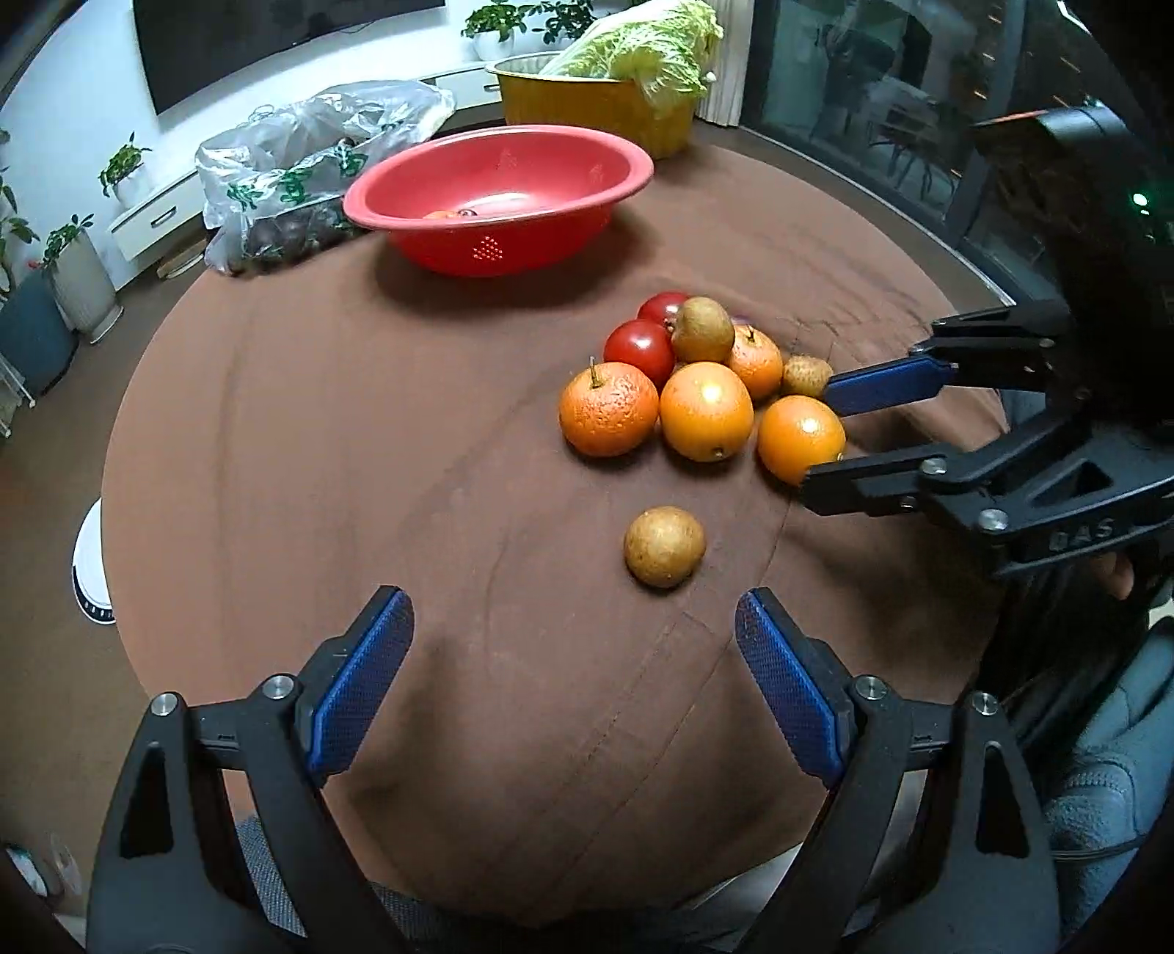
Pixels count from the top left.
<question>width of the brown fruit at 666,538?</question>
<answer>~27mm</answer>
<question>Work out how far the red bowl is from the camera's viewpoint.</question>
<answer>~308mm</answer>
